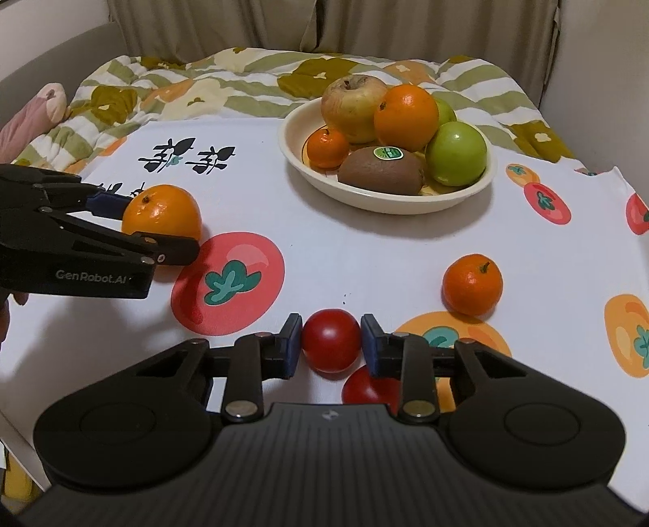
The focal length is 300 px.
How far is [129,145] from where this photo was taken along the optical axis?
1.088 feet

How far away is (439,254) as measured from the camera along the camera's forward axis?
0.209 metres

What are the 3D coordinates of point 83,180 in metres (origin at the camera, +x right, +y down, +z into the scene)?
(-0.307, -0.086, 0.281)

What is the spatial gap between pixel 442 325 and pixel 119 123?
3.644 ft

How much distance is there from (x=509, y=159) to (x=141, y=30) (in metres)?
1.767

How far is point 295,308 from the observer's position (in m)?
0.183

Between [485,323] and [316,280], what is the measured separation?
0.377ft

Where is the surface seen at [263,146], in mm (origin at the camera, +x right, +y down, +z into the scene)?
(-69, -110, 304)

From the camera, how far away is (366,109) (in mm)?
245

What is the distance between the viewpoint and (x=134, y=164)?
0.298m

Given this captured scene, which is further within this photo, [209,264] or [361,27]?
[361,27]

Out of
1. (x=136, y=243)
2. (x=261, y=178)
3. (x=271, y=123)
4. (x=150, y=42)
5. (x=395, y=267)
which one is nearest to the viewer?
(x=136, y=243)

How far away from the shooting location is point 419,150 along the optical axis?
22.5cm

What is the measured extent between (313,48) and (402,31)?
39.2cm

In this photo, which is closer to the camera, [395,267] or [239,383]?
[239,383]

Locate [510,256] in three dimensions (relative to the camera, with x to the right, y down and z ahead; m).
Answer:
(0.143, 0.005, 0.207)

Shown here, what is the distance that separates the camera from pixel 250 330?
0.568 feet

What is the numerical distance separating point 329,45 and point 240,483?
1.368 m

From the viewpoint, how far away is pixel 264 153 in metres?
0.295

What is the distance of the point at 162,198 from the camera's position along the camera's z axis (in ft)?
0.575

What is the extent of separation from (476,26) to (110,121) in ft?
4.851

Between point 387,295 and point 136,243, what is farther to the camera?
point 387,295

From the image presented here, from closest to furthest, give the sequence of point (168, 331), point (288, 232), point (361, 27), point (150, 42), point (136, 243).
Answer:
1. point (136, 243)
2. point (168, 331)
3. point (288, 232)
4. point (361, 27)
5. point (150, 42)
